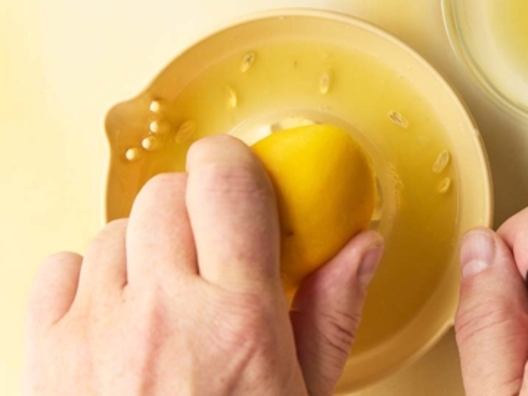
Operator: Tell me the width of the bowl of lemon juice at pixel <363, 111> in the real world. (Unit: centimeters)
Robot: About 11.4 cm across.
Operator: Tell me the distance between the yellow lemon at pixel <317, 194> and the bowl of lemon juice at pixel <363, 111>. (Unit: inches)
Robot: Roughly 2.7 in.
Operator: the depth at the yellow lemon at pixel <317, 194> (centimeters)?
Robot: 25.5 cm.
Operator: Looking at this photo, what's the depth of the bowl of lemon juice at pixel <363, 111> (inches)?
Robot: It's roughly 12.5 in from the lens.
